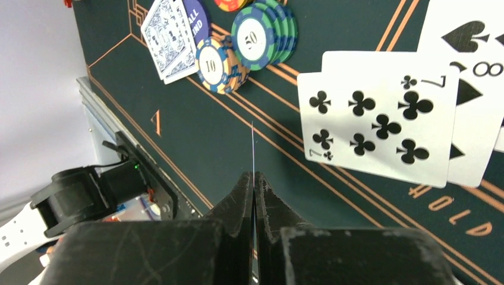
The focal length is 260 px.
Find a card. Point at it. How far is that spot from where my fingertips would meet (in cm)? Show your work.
Where the fingertips would meet: at (253, 191), depth ~ 14.8 cm
Card: at (377, 102), depth ~ 14.3 cm
Ahead = object depth - fingertip depth = 14.3 - 14.8 = -0.5 cm
Right of the fingertips ~ 6.9 cm
Down from the fingertips ~ -5.0 cm
Straight-line distance = sqrt(ahead**2 + right**2 + down**2) = sqrt((-0.5)**2 + 6.9**2 + (-5.0)**2) = 8.5 cm
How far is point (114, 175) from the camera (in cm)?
41.6
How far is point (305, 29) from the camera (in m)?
0.157
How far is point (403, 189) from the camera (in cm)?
15.0
